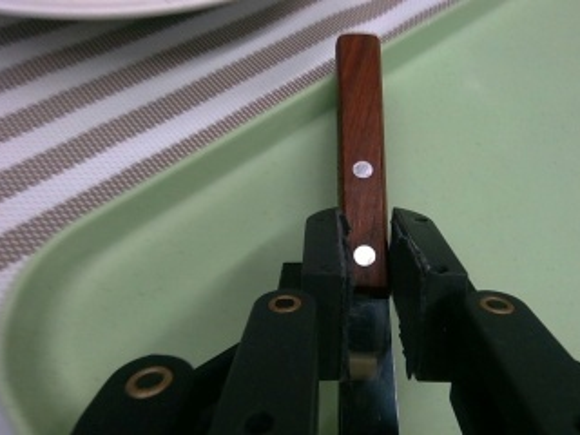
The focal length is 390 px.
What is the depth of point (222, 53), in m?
0.17
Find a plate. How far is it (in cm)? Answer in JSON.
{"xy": [551, 125], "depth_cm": 17.0}
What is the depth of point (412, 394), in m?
0.11
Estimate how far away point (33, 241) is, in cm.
12.1
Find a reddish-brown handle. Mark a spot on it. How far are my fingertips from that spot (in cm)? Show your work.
Where the fingertips would meet: at (365, 243), depth ≈ 11.4 cm
Reddish-brown handle: at (359, 73), depth ≈ 12.5 cm
Ahead = object depth - fingertip depth = 12.5 - 11.4 = 1.1 cm
Right of the fingertips ≈ -0.1 cm
Down from the fingertips ≈ -5.4 cm
Total distance = √(ahead² + right² + down²) = √(1.1² + (-0.1)² + (-5.4)²) = 5.5 cm
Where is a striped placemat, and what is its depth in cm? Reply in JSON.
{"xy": [87, 102], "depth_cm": 14.8}
